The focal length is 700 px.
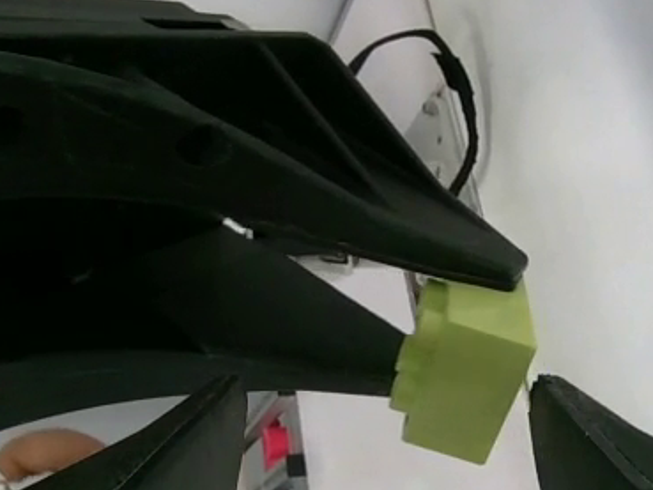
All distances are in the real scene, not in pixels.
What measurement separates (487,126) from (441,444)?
0.381 m

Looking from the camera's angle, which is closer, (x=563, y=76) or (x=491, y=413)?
(x=491, y=413)

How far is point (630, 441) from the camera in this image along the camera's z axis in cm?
9.6

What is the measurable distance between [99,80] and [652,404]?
31.7 cm

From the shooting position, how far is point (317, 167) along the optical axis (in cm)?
15.7

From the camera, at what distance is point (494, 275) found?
15.4 cm

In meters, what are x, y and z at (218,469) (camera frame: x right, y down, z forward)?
(-0.019, 0.040, 0.124)

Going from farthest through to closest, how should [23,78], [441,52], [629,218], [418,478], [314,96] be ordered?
[418,478] > [441,52] > [629,218] > [314,96] > [23,78]

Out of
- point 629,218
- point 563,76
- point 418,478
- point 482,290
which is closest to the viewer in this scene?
point 482,290

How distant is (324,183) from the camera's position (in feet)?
0.459

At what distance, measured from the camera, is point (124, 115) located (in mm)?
118

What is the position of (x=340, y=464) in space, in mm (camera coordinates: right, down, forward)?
(16, 246, 770)

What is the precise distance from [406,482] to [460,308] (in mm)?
504

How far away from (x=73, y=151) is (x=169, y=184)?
0.060 ft

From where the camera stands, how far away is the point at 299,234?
0.144 metres

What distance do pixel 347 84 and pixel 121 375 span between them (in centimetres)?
8.7

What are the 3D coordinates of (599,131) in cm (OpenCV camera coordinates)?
(15.3, -6.4, 38.0)

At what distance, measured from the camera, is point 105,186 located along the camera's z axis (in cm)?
12.3

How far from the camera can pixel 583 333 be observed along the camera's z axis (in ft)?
1.274

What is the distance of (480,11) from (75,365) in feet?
1.451

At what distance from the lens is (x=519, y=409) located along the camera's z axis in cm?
44.2

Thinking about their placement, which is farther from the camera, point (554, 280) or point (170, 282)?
point (554, 280)
